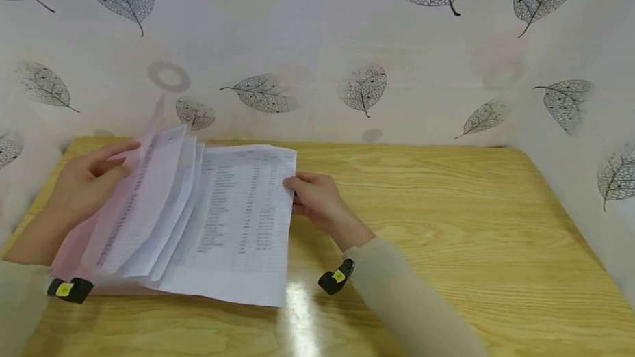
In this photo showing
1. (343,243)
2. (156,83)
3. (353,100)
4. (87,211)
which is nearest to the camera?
(87,211)

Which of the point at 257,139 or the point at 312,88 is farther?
the point at 257,139

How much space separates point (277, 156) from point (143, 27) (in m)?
0.31

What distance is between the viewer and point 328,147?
2.412 feet

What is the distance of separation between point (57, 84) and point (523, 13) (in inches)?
30.42

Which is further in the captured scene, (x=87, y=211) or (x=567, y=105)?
(x=567, y=105)

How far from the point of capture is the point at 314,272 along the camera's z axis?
0.53m

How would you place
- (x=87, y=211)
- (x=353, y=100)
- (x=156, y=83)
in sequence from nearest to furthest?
(x=87, y=211), (x=156, y=83), (x=353, y=100)

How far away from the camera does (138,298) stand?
46.2cm

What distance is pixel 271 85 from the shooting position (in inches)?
22.14

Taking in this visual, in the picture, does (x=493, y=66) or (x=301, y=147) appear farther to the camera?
(x=301, y=147)

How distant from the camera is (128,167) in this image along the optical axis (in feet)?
1.34

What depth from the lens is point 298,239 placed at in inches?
22.64

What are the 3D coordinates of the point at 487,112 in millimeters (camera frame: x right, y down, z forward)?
(329, -146, 673)

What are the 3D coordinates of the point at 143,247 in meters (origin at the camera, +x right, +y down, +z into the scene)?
(-0.237, 0.104, 0.420)

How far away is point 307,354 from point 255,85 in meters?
0.47

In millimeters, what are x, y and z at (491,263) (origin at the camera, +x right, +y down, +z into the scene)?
(282, 152, 589)

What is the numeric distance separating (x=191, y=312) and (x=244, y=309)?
77 mm

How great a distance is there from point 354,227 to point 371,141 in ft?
1.09

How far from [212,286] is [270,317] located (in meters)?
0.10

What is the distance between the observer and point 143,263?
408mm

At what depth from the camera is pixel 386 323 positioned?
0.42 metres

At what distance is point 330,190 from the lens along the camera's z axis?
0.50 m
